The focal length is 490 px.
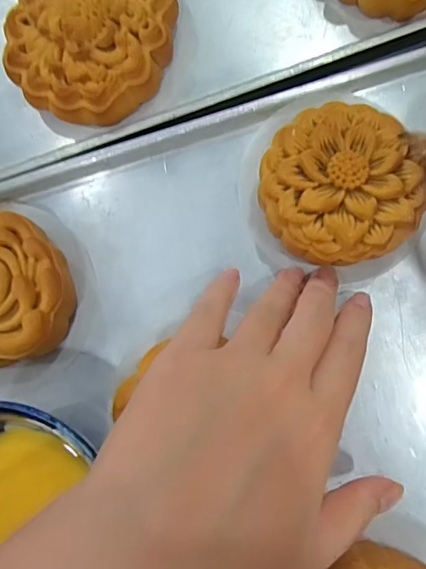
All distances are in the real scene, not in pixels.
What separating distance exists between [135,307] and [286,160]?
0.105 meters

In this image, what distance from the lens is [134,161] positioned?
255 mm

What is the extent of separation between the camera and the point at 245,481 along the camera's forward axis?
0.142 meters

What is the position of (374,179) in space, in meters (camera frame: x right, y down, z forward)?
(0.072, -0.047, 0.215)

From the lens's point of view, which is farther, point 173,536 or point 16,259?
point 16,259

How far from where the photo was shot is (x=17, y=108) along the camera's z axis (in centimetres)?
26.5

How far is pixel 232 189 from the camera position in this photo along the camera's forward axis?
0.825 feet

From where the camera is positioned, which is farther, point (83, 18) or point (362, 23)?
point (362, 23)

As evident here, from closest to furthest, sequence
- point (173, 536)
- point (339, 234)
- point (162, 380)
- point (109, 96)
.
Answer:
point (173, 536), point (162, 380), point (339, 234), point (109, 96)

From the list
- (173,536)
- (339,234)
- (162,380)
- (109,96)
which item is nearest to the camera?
(173,536)

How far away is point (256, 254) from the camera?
24.8cm

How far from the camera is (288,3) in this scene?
0.260 m

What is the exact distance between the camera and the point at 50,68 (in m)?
0.241

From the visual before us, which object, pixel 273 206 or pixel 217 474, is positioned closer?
pixel 217 474

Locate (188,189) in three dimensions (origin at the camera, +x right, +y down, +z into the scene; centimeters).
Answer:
(-1.2, -4.9, 25.3)

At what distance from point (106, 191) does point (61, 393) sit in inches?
4.10

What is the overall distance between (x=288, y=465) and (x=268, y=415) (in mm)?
16

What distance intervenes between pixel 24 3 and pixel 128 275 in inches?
5.65

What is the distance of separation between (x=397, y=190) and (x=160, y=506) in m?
0.161

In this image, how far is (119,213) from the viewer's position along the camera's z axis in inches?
9.94

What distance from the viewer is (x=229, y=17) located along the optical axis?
10.36 inches

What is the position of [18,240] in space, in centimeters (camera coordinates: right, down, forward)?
(-8.9, -2.0, 22.7)

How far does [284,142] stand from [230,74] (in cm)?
6.6
